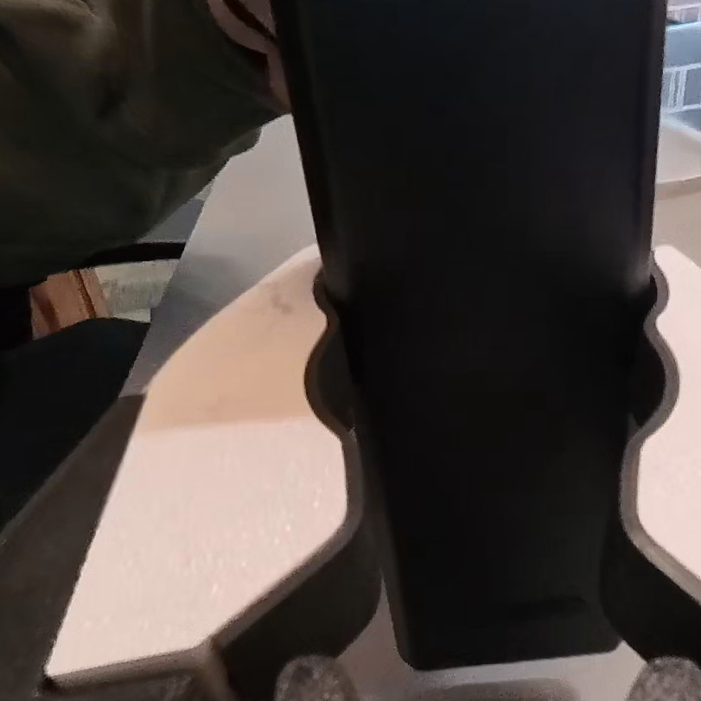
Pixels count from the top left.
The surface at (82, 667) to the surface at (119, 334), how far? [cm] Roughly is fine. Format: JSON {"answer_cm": 38}
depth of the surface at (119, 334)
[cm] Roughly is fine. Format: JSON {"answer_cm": 43}
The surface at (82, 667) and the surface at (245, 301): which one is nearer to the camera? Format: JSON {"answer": "surface at (82, 667)"}
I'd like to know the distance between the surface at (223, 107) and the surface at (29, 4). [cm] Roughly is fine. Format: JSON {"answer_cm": 8}
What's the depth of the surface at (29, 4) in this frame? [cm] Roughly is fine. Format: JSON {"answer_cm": 29}
